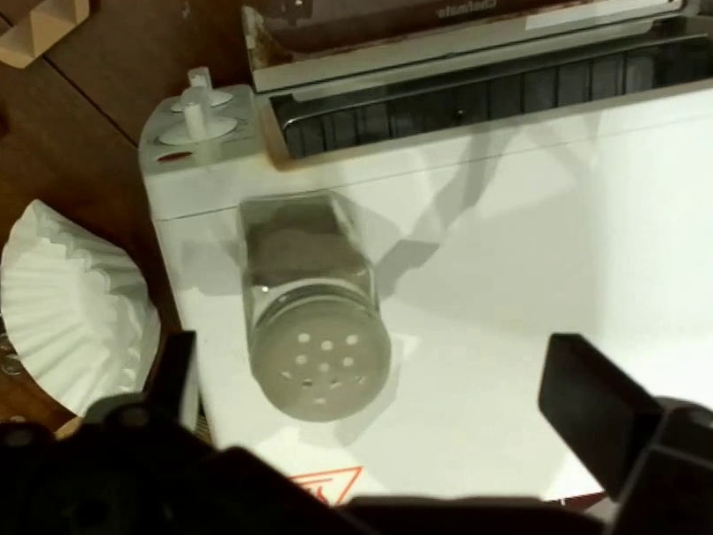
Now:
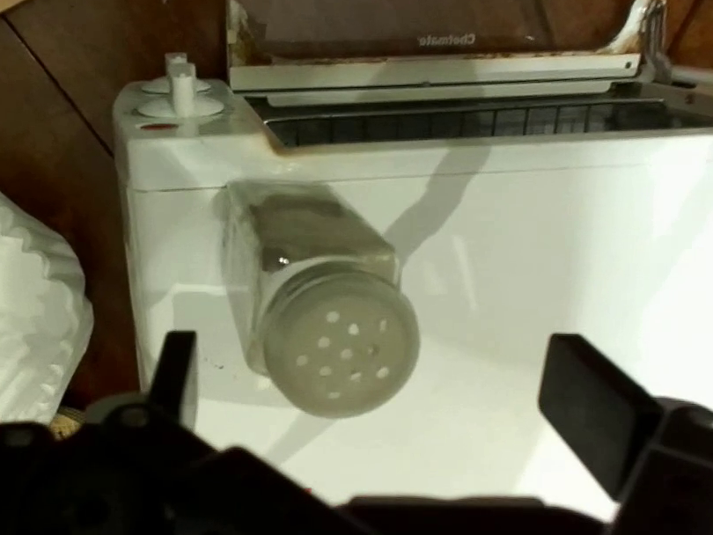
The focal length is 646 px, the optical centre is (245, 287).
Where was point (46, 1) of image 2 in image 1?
[79, 36]
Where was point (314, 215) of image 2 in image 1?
[303, 234]
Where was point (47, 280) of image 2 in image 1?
[109, 294]
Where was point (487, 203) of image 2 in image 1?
[493, 186]
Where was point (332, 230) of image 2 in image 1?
[312, 251]
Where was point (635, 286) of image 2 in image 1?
[666, 245]
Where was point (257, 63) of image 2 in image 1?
[279, 62]
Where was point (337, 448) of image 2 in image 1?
[381, 427]
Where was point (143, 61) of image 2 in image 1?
[174, 76]
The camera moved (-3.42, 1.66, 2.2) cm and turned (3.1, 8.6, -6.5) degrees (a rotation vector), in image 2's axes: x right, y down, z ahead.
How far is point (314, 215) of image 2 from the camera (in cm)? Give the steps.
In image 1: (303, 234)
Lens distortion: small
Corrected for the turn = (303, 234) rotated by (-3.1, -8.6, 6.5) degrees = (210, 271)
Disparity in x = 210 - 314 = -104 px
Pixels from centre = 210 - 245 = -35 px
Depth = (focal length * move right - pixels from centre * move ahead) / disparity = (646 * (-3.42) - (-35) * 2.2) / (-104) = (-2209.32 - (-77)) / (-104) = -2132.32 / (-104) = 20.5 cm
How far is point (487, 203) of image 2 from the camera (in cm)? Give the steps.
In image 1: (493, 186)
Lens distortion: small
Corrected for the turn = (493, 186) rotated by (-3.1, -8.6, 6.5) degrees = (393, 247)
Disparity in x = 393 - 487 = -94 px
Pixels from centre = 393 - 245 = 148 px
Depth = (focal length * move right - pixels from centre * move ahead) / disparity = (646 * (-3.42) - 148 * 2.2) / (-94) = (-2209.32 - 325.6) / (-94) = -2534.92 / (-94) = 27.0 cm
